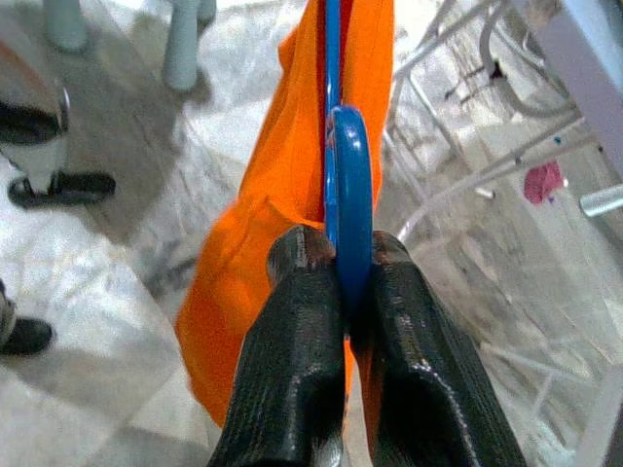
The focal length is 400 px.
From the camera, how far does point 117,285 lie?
0.799 meters

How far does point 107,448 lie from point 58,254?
1.235 ft

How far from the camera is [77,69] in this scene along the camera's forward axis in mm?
893

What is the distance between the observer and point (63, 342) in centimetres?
74.0

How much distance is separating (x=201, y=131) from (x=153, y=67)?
7.78 inches

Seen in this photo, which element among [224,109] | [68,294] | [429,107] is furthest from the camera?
[429,107]

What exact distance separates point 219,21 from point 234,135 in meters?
0.345

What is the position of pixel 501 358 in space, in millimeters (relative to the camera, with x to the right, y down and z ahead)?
(546, 372, 1127)

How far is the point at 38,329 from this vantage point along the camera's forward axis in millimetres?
711

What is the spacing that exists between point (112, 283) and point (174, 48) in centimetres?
52.4

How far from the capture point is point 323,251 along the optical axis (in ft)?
0.262

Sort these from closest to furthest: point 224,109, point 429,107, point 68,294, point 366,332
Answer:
point 366,332, point 68,294, point 224,109, point 429,107

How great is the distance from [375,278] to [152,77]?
3.406 feet

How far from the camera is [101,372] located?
2.464 ft

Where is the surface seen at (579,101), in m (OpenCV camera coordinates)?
(0.292, -0.138, 0.428)

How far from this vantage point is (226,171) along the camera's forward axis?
960 mm

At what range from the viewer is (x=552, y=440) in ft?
3.705

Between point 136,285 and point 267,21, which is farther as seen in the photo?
point 267,21

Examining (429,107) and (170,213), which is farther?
(429,107)

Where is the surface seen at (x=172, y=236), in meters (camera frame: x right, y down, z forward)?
(-0.303, 0.019, 0.868)

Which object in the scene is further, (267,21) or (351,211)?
(267,21)

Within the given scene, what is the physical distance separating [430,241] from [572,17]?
0.796 meters

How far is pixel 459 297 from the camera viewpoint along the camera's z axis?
3.736 feet
